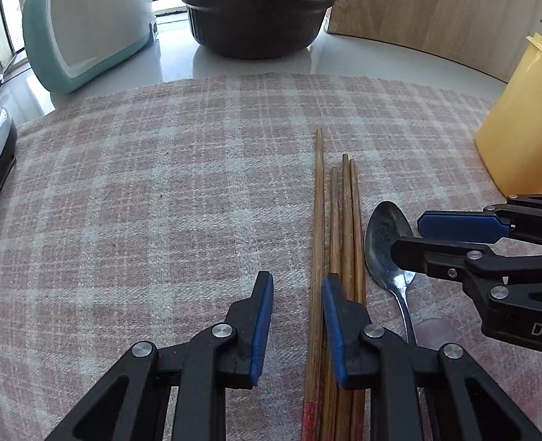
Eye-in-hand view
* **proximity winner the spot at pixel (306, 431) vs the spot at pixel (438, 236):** The spot at pixel (306, 431).
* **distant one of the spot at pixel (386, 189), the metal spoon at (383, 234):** The spot at pixel (386, 189).
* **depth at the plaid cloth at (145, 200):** 15cm.
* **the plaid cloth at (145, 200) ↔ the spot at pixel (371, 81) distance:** 24cm.
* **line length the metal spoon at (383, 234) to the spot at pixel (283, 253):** 6cm.
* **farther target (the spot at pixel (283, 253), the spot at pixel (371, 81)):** The spot at pixel (371, 81).
